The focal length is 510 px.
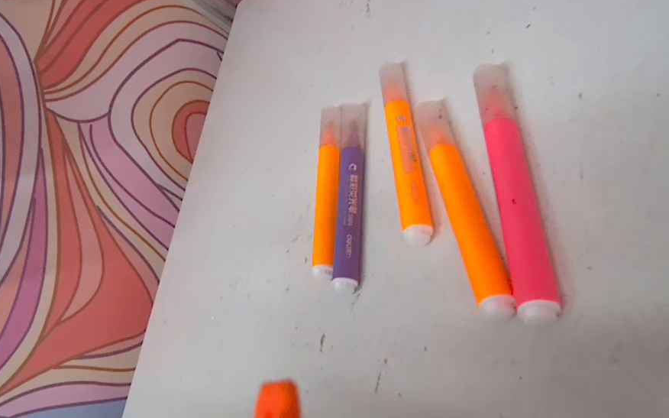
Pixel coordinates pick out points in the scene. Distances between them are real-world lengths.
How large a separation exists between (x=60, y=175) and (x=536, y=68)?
0.538 meters

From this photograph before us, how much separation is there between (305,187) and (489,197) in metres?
0.173

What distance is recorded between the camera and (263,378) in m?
0.349

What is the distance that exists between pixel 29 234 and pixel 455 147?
50.3 centimetres

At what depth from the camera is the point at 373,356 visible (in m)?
0.280

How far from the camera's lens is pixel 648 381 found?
0.183m

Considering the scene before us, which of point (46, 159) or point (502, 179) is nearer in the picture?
point (502, 179)

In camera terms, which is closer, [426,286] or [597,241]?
[597,241]

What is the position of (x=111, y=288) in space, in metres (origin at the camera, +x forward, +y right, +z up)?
(0.607, -0.283, -0.094)

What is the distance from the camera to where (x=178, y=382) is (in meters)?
0.446

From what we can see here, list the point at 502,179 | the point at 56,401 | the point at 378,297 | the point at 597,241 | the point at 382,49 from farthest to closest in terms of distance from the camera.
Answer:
the point at 56,401 → the point at 382,49 → the point at 378,297 → the point at 502,179 → the point at 597,241

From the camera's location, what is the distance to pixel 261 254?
421mm

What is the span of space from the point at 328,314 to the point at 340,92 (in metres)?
0.178

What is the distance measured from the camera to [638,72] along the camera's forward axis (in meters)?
0.237

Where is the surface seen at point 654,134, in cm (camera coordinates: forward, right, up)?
(22.1, 11.9, 2.5)

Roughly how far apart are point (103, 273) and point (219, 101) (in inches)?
9.93

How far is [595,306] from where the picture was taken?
0.207 meters

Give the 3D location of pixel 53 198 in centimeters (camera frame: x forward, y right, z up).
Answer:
(58.3, -34.4, 1.3)

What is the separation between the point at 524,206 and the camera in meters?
0.237

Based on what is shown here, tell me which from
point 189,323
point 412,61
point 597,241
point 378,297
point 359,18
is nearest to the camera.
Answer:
point 597,241

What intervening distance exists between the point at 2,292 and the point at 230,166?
0.292 meters

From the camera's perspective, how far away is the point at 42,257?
56.1cm

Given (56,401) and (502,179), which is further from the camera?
(56,401)
